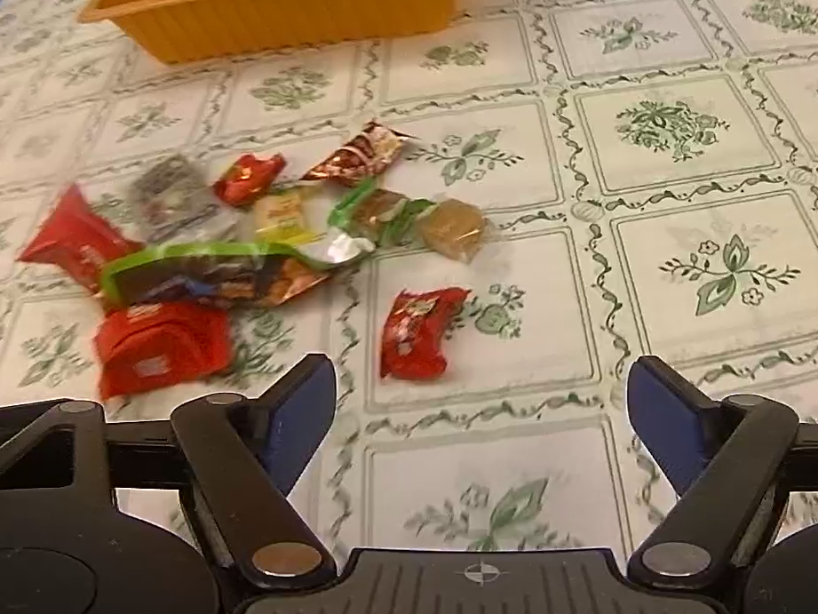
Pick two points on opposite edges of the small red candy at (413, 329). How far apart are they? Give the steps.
Physical size: about 2.2 cm
Edges: (385, 320), (444, 340)
Size in pixels = sqrt((444 - 385)^2 + (340 - 320)^2) = 62 px
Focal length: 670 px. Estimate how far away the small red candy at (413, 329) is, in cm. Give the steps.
Distance = focal length * physical size / size in pixels = 670 * 2.2 / 62 = 23.8 cm
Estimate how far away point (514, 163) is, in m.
0.304
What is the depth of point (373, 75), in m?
0.373
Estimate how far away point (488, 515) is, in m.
0.195
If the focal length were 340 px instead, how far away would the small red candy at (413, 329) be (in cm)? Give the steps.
Distance = focal length * physical size / size in pixels = 340 * 2.2 / 62 = 12.1 cm
